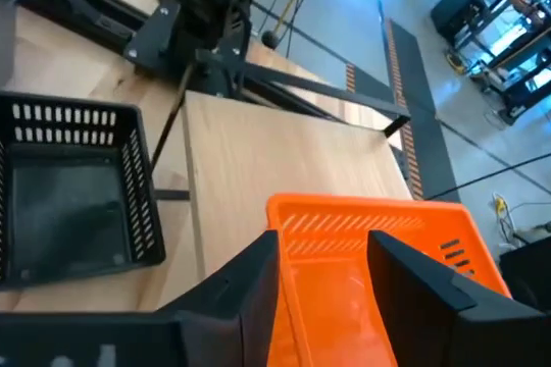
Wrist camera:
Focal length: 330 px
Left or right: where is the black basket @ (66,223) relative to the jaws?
left
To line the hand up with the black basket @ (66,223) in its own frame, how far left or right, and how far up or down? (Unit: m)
left 0.207, down 0.071
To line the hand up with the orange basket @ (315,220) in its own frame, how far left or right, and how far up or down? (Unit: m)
left 0.002, down 0.020
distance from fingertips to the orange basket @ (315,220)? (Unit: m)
0.061
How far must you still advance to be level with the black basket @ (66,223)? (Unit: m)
0.154
